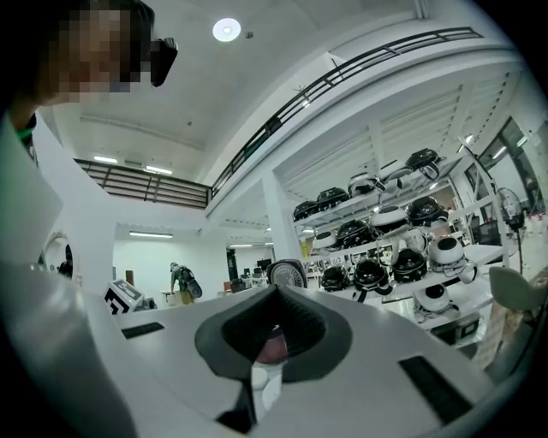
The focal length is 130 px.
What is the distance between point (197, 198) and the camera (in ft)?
11.105

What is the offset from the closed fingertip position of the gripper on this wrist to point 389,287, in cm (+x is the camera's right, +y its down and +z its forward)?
(88.0, 45.5, 65.6)

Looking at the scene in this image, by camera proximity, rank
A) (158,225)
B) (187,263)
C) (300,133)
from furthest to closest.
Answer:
(187,263), (158,225), (300,133)

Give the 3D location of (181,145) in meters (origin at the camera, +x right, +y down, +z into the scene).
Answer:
(-3.737, -2.996, 3.877)

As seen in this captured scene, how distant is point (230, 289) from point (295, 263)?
4391mm

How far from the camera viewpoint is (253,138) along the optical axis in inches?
97.58

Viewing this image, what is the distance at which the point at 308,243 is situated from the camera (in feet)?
4.728

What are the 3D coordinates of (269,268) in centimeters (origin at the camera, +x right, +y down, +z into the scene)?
(-5.5, 29.4, 81.5)

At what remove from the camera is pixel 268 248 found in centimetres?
775.6

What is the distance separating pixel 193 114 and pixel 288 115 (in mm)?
3262

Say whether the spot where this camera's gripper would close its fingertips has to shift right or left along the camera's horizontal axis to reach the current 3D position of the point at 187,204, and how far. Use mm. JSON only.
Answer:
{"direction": "left", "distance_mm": 2472}

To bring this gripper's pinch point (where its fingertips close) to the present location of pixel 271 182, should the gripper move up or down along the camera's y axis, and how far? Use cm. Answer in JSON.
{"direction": "up", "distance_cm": 59.2}

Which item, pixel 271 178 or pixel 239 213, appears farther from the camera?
pixel 239 213

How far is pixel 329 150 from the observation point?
1.827m

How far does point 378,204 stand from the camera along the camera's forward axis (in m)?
1.377

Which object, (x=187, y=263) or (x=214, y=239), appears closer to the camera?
(x=187, y=263)

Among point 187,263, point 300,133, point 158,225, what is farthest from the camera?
point 187,263

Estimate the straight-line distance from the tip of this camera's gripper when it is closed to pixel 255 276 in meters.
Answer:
7.120

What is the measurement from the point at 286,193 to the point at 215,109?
3888mm

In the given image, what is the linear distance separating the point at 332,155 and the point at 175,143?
548.8cm

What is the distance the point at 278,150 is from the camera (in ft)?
5.358

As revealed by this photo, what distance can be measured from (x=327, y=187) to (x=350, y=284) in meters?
2.276

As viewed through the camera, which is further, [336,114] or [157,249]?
[157,249]

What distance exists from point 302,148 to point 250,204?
2057mm

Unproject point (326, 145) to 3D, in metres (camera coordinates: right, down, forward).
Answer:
(0.600, -0.960, 1.390)

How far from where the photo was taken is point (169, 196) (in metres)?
2.753

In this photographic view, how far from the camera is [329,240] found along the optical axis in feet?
4.183
